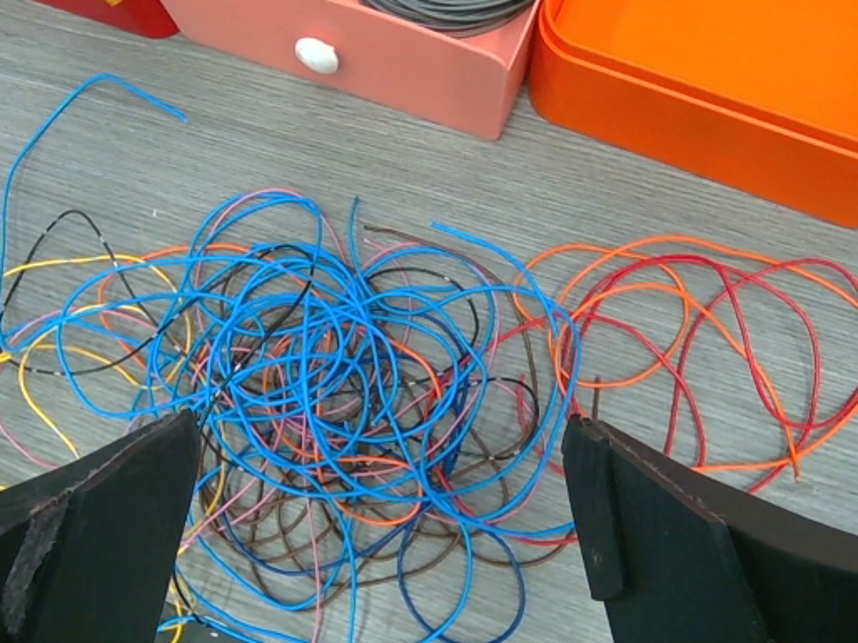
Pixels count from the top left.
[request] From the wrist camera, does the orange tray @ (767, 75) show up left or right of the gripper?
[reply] right
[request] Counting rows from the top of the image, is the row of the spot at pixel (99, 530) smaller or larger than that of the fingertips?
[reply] larger
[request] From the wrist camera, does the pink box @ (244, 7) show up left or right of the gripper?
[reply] left
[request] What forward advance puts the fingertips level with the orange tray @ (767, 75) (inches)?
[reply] approx. 8.9 in
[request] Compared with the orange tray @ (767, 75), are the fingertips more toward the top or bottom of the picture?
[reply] bottom
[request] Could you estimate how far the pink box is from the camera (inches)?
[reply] approx. 11.9 in
